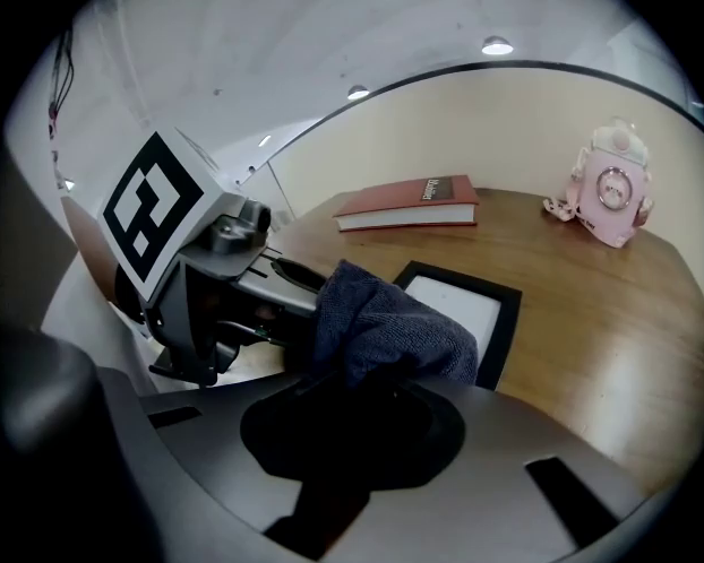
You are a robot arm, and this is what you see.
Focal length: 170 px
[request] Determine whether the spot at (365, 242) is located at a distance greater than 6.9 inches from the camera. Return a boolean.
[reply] true
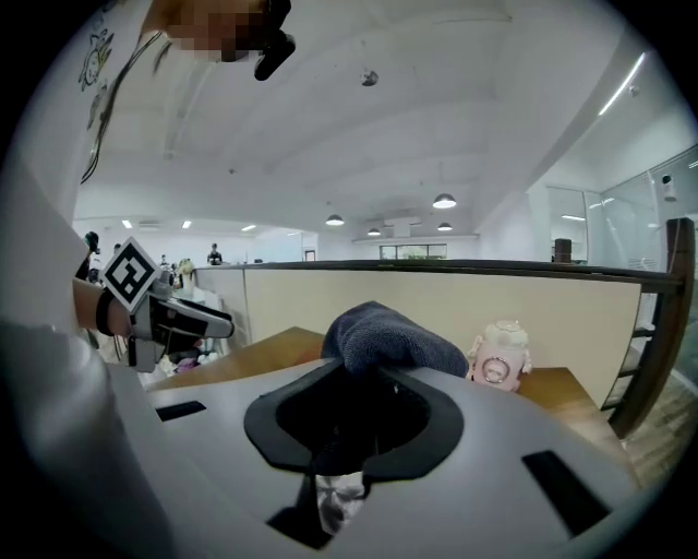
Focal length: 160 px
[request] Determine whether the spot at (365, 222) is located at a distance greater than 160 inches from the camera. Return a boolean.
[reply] true
